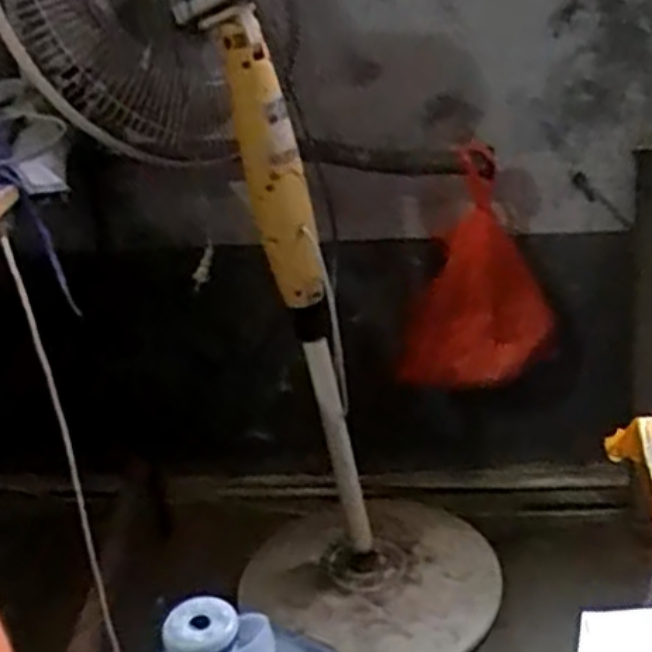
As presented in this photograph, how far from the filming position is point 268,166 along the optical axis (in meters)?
1.072

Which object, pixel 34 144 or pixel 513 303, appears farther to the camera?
pixel 513 303

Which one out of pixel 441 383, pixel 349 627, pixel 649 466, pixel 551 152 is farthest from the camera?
pixel 441 383

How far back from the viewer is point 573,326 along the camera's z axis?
1.355 metres

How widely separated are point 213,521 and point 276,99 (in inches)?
31.08

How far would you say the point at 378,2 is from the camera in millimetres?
1286

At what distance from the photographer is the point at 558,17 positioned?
51.54 inches

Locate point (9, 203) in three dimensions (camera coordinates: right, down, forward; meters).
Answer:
(-0.326, -0.125, 0.962)

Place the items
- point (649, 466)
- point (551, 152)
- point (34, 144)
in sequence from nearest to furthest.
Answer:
point (649, 466) → point (34, 144) → point (551, 152)

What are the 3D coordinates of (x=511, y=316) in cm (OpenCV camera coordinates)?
(28.5, -1.5, 135.7)

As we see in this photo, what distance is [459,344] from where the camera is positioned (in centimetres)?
141.8

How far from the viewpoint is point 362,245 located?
1.434 meters

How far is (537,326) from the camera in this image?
4.477 ft

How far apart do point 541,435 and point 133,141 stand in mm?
797

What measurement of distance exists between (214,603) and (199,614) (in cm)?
1.4

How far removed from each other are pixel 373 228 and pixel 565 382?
0.383m

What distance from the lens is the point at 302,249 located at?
1.103m

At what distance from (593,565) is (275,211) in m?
0.735

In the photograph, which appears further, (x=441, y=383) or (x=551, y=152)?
(x=441, y=383)

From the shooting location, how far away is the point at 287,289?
113.5 cm

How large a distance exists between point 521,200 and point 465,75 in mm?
206

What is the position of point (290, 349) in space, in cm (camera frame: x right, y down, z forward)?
(-5.8, 4.2, 154.2)

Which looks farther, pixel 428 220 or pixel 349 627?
pixel 428 220
